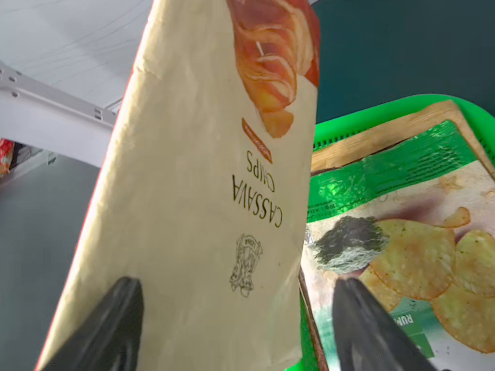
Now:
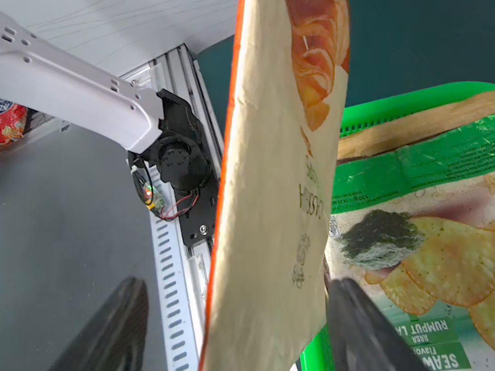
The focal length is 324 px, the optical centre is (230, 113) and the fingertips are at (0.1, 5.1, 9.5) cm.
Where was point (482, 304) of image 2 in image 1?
[442, 296]
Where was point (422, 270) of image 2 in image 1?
[389, 270]
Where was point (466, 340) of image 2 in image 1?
[429, 331]
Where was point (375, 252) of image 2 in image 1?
[346, 256]
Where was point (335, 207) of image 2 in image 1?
[308, 216]
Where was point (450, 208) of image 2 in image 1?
[410, 209]
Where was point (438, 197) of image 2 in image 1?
[399, 200]
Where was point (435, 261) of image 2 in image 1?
[400, 260]
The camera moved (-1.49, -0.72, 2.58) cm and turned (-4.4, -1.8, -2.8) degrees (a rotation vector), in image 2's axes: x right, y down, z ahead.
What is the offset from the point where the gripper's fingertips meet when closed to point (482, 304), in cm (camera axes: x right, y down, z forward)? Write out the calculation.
In image 1: (442, 296)
Lens distortion: small
Corrected for the turn = (442, 296) rotated by (4.4, 1.8, 2.8) degrees = (439, 278)
Parallax in x = 439 - 482 = -43 px
Pixels from centre = 439 - 230 = 209 px
Depth = (focal length * move right - pixels from centre * move ahead) / parallax = (324 * (-1.49) - 209 * 2.58) / (-43) = (-482.76 - 539.22) / (-43) = -1021.98 / (-43) = 23.8 cm
Right of the camera: about 18.5 cm
Down from the camera: about 13.2 cm
Offset = (right, down, depth) - fingertips = (18.5, 13.2, 23.8) - (0.1, 5.1, 9.5) = (18.4, 8.1, 14.3) cm
Is that point where the fingertips would close? no
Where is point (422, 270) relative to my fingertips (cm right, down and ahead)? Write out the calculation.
In image 1: (389, 270)
Lens distortion: small
Corrected for the turn = (389, 270) rotated by (4.4, 1.8, 2.8) degrees = (389, 250)
Parallax in x = 389 - 422 = -33 px
Pixels from centre = 389 - 230 = 159 px
Depth = (focal length * move right - pixels from centre * move ahead) / parallax = (324 * (-1.49) - 159 * 2.58) / (-33) = (-482.76 - 410.22) / (-33) = -892.98 / (-33) = 27.1 cm
Right of the camera: about 16.0 cm
Down from the camera: about 12.3 cm
Offset = (right, down, depth) - fingertips = (16.0, 12.3, 27.1) - (0.1, 5.1, 9.5) = (15.9, 7.2, 17.6) cm
Is that point where the fingertips would close? no
